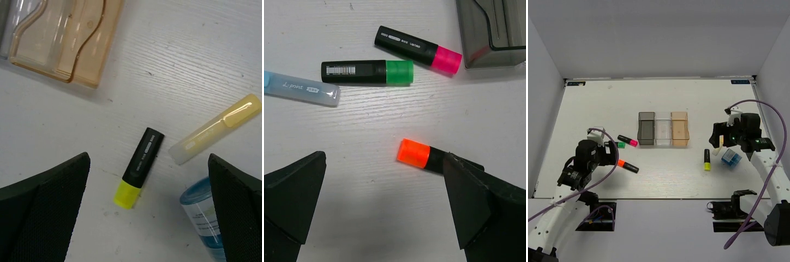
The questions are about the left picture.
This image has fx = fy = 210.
| nearest to cam (the pale yellow marker at 216,129|the orange-tan bin at 67,35) | The pale yellow marker |
| distance from camera to the yellow-ended highlighter at 138,166 | 261 millimeters |
| estimated width of the yellow-ended highlighter at 138,166 | 26 millimeters |
| the yellow-ended highlighter at 138,166 long side | 105 millimeters |
